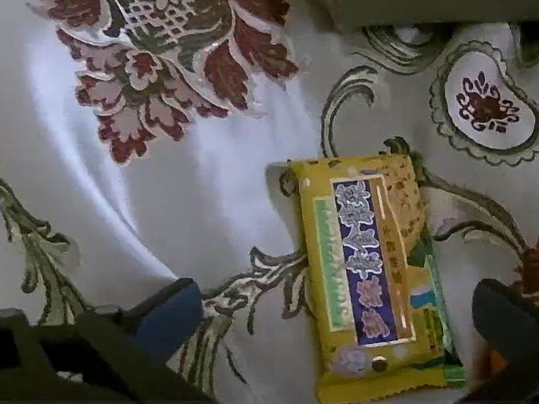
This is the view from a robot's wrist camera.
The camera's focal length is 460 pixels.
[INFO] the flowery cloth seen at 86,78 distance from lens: 16.9cm
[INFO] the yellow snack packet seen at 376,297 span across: 5.2cm
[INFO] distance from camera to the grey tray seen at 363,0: 22.4cm
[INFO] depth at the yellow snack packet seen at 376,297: 17.5cm
